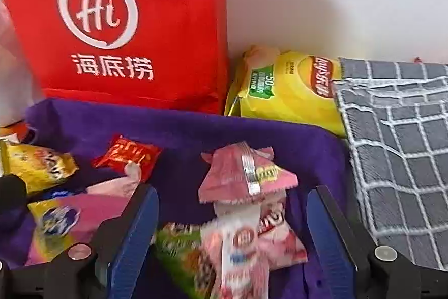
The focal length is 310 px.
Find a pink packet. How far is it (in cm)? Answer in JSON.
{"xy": [241, 172], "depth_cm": 24.8}
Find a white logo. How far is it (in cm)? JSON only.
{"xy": [97, 11], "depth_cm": 25.6}
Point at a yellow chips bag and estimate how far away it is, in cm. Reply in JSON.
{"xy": [275, 85], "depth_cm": 34.2}
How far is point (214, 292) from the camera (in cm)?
20.7
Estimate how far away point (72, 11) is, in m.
0.26
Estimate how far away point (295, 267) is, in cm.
23.5
